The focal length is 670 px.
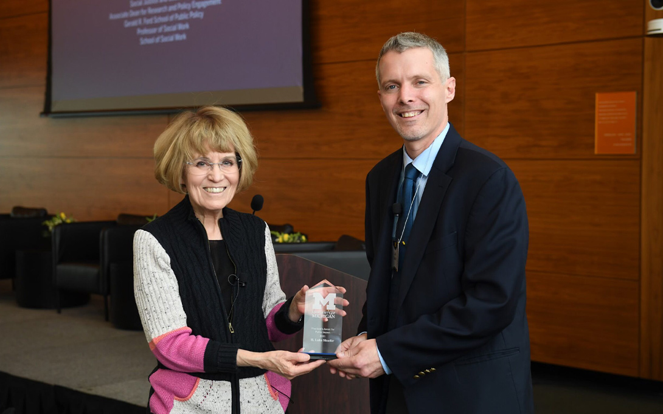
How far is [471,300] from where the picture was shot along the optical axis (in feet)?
4.92

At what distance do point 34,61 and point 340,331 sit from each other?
7728 mm

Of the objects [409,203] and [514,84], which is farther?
[514,84]

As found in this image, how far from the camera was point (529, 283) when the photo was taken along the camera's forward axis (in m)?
4.80

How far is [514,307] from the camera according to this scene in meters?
1.52

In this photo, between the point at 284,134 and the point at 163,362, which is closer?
the point at 163,362

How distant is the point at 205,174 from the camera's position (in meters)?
1.85

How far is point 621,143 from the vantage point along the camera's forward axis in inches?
171

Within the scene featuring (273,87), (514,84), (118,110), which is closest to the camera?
(514,84)

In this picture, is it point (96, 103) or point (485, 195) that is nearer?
point (485, 195)

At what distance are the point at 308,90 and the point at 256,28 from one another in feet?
2.65

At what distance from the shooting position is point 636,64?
428 cm

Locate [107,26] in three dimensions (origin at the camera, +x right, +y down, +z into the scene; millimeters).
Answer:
(-2450, -1980, 7387)

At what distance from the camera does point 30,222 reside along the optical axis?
7543 millimetres

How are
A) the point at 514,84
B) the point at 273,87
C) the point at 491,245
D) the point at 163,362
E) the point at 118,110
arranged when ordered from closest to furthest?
the point at 491,245, the point at 163,362, the point at 514,84, the point at 273,87, the point at 118,110

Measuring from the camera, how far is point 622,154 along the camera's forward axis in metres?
4.35

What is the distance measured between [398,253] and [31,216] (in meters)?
7.04

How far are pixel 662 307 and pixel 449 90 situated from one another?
3.26 metres

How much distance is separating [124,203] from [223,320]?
6.06 meters

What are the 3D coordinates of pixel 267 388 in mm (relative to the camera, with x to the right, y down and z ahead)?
(-174, 498, 1844)

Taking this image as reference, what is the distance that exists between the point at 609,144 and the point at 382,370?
10.9ft

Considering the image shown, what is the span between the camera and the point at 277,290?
202cm

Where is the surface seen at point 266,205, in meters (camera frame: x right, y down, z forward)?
(-0.61, -0.01, 6.29)
